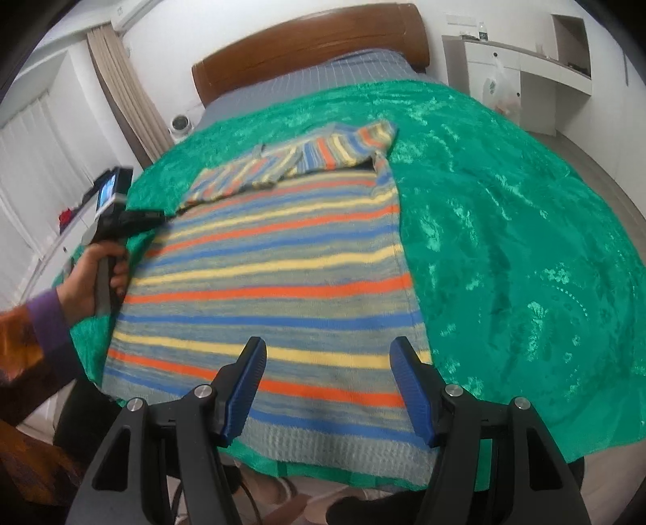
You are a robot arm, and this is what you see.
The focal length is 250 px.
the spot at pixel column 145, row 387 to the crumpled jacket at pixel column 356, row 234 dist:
Crumpled jacket not visible
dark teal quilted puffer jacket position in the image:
Not in frame
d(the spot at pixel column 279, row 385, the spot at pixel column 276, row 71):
205.6 cm
